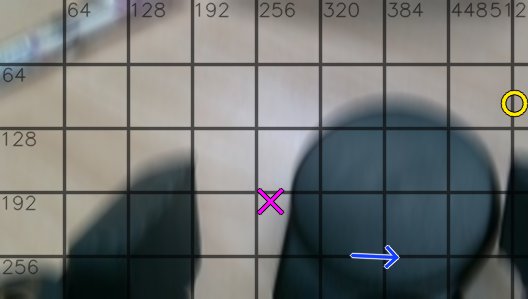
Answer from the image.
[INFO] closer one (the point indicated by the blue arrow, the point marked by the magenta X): point indicated by the blue arrow
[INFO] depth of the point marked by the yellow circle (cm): 12.4
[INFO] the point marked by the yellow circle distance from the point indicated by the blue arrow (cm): 5.9
